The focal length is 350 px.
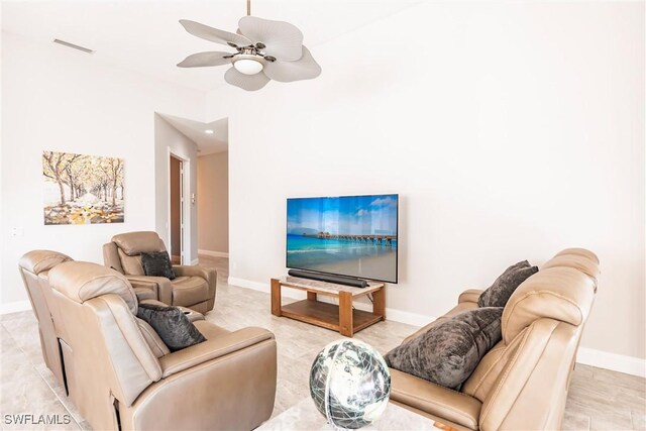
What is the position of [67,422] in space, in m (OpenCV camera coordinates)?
(-1.49, 1.20, 2.03)

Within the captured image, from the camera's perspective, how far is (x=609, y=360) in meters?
2.77

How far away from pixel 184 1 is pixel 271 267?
3463 millimetres

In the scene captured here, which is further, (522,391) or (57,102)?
(57,102)

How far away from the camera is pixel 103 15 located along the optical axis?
3873 mm

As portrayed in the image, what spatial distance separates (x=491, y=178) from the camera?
329 cm

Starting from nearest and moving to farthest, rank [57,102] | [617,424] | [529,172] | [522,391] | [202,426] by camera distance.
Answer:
[522,391], [202,426], [617,424], [529,172], [57,102]

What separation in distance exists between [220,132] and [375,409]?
6.83 metres

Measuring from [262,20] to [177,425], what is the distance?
2136 millimetres

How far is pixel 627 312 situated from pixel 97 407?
359cm

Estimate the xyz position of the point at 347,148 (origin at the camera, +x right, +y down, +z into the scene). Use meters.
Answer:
(0.30, -0.82, 4.30)

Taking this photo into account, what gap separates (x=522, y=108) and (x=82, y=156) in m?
5.48

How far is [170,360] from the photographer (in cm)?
155

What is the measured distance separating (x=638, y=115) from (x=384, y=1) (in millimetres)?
2529

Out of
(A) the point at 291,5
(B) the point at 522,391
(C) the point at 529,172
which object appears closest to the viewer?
(B) the point at 522,391

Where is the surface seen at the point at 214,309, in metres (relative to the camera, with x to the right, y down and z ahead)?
(-1.36, 1.18, 4.38)

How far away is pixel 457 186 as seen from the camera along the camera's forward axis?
3.48 meters

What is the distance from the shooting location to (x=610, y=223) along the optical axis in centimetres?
274

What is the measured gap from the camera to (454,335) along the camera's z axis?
133cm

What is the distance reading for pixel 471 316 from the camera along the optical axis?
4.72ft

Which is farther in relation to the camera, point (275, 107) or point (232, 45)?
point (275, 107)

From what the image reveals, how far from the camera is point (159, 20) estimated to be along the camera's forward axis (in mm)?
3963

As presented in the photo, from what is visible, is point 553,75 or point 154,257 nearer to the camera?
point 553,75
